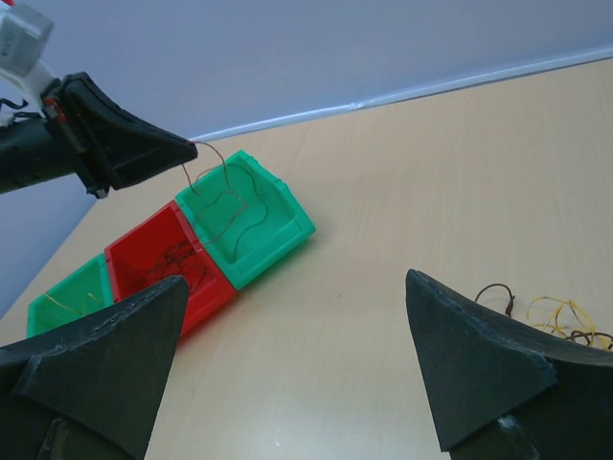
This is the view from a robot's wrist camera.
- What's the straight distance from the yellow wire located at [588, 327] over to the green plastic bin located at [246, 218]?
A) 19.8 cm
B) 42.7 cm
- B
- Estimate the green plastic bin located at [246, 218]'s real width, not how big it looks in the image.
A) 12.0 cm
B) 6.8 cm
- A
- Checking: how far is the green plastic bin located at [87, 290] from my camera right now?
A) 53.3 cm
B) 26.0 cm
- A
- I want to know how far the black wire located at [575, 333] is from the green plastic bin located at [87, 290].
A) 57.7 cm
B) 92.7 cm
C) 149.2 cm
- A
